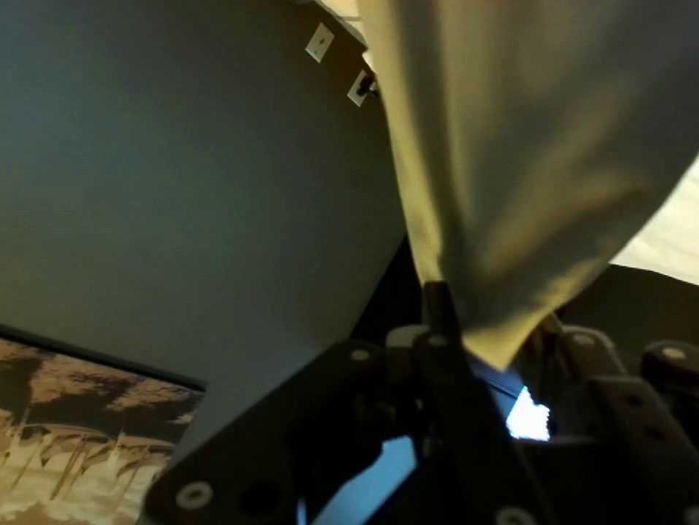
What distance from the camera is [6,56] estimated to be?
142.7 cm

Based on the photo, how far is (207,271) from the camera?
6.150 ft

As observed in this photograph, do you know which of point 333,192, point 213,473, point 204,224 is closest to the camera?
point 213,473

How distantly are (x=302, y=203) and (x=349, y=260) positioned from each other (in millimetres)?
323

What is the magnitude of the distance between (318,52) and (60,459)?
1693 mm

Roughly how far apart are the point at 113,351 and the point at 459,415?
192.2 centimetres

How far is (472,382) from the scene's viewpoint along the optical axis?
0.335 ft

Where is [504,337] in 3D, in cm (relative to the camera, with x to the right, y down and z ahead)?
(4.4, 2.1, 15.0)

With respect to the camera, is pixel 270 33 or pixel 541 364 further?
pixel 270 33

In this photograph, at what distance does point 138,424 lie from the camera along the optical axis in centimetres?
205.0

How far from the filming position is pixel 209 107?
169.6 cm

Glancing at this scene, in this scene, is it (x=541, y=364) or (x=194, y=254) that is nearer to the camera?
(x=541, y=364)

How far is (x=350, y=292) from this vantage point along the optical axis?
2195mm

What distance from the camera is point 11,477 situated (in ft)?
6.21

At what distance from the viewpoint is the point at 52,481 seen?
6.449 ft

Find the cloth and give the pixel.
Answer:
(534,160)

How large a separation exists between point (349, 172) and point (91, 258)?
0.92m

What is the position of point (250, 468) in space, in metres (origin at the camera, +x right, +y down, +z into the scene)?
(-0.016, 0.034, 0.088)
